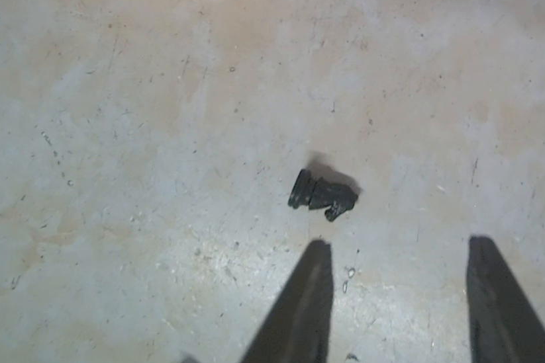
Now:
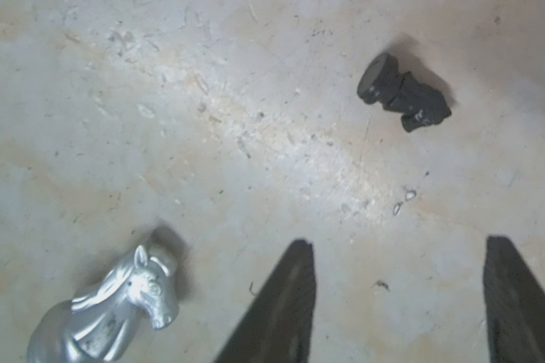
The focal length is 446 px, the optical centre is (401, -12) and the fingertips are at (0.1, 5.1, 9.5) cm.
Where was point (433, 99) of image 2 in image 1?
[340, 191]
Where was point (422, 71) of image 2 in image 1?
[332, 174]
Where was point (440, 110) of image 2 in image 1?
[349, 198]
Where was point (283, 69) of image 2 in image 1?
[244, 204]
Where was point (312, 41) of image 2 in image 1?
[258, 177]
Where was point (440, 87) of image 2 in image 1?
[347, 182]
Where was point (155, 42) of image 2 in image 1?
[160, 213]
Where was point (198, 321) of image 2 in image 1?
out of view
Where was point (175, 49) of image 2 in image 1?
[173, 214]
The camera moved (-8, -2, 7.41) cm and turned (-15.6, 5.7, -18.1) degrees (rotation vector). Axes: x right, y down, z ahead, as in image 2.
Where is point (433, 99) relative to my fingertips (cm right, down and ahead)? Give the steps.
Match in image 1: (340, 191)
Lens distortion: small
Corrected for the turn = (340, 191) rotated by (15.6, -5.7, 18.1) degrees = (262, 29)
Disparity in x = 262 - 433 = -171 px
Pixels from centre = 262 - 401 = -139 px
Depth = (focal length * move right - pixels from centre * move ahead) / disparity = (446 * (-8) - (-139) * 7.41) / (-171) = (-3568 - (-1029.99)) / (-171) = -2538.01 / (-171) = 14.8 cm
Right of the camera: about 1.1 cm
Down from the camera: about 3.5 cm
From the fingertips = (right, down, depth) - fingertips = (1.1, 3.5, 14.8) - (0.1, 5.1, 9.5) = (1.0, -1.6, 5.3) cm
Between the fingers? no
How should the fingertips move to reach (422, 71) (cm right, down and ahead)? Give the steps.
Match in image 1: (332, 174)
Lens distortion: small
Corrected for the turn = (332, 174) rotated by (15.6, -5.7, 18.1) degrees = (258, 12)
Disparity in x = 258 - 422 = -164 px
Pixels from centre = 258 - 401 = -143 px
Depth = (focal length * move right - pixels from centre * move ahead) / disparity = (446 * (-8) - (-143) * 7.41) / (-164) = (-3568 - (-1059.63)) / (-164) = -2508.37 / (-164) = 15.3 cm
Right of the camera = (x - centre x) * depth / focal length = (422 - 401) * 15.3 / 446 = 0.7 cm
Down from the camera = (y - centre y) * depth / focal length = (71 - (-12)) * 15.3 / 446 = 2.8 cm
From the fingertips = (right, down, depth) - fingertips = (0.7, 2.8, 15.3) - (0.1, 5.1, 9.5) = (0.6, -2.3, 5.8) cm
Between the fingers? no
